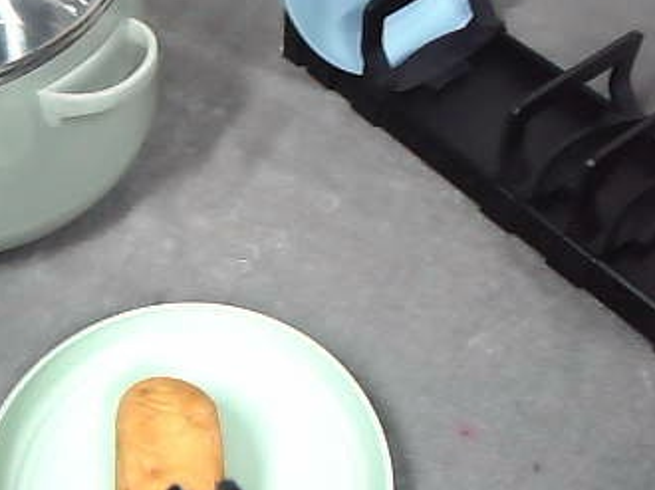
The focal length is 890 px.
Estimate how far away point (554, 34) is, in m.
0.64
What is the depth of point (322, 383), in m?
0.47
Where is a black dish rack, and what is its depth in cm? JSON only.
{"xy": [515, 151], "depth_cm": 51.6}
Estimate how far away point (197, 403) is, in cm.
42.5
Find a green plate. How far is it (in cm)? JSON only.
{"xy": [304, 441], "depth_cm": 45.7}
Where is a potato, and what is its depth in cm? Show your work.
Location: (167, 419)
Edges: (116, 464), (223, 464)
Size in the image = 223 − 116 = 107 px
Physical size ≈ 4.9 cm
Distance from the camera = focal length × physical size ÷ size in the image = 890 × 4.9 ÷ 107 = 40.8 cm
